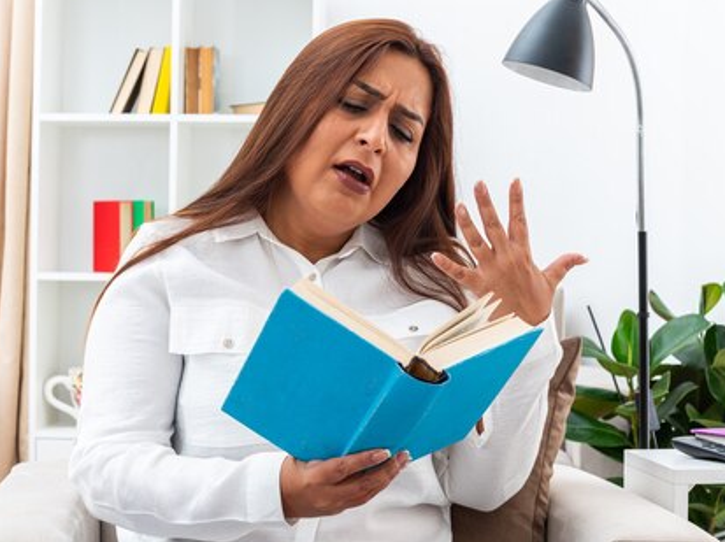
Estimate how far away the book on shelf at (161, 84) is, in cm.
380.1
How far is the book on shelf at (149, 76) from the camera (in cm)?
379.9
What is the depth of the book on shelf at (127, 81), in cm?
380.1
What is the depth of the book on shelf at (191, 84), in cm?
379.5
